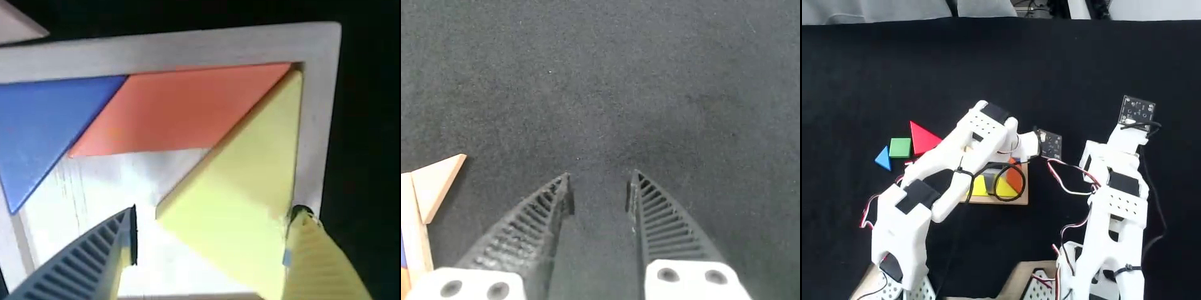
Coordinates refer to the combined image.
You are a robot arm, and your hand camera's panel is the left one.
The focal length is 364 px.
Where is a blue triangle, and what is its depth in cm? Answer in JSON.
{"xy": [33, 127], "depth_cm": 11.7}
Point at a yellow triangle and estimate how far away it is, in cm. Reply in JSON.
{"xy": [243, 192], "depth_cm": 12.9}
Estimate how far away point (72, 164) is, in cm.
12.6
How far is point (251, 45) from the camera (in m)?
0.106
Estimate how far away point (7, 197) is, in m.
0.129
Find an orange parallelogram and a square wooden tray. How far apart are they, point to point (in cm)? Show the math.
Orange parallelogram: at (187, 111), depth ~ 11.6 cm
Square wooden tray: at (138, 51), depth ~ 10.3 cm
Gap in the image plane ~ 2.1 cm
Depth gap = 11.6 - 10.3 = 1.3 cm
Total distance = sqrt(gap in the image plane**2 + depth gap**2) = sqrt(2.1**2 + 1.3**2) = 2.5 cm
